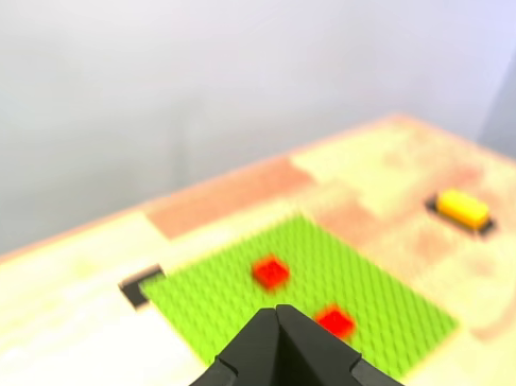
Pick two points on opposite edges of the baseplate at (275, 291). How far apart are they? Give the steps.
True span ≈ 32.4 cm
Endpoints: (145, 282), (430, 303)
Span in the image = √((430 − 145)² + (303 − 282)²) = 286 px
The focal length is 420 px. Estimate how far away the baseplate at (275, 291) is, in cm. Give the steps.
Distance = focal length × true span ÷ span in the image = 420 × 32.4 ÷ 286 = 47.6 cm
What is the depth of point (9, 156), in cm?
94.2
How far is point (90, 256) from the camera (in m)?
0.51
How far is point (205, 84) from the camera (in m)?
1.17
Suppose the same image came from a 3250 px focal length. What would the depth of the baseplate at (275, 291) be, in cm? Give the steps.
Distance = focal length × true span ÷ span in the image = 3250 × 32.4 ÷ 286 = 368.2 cm
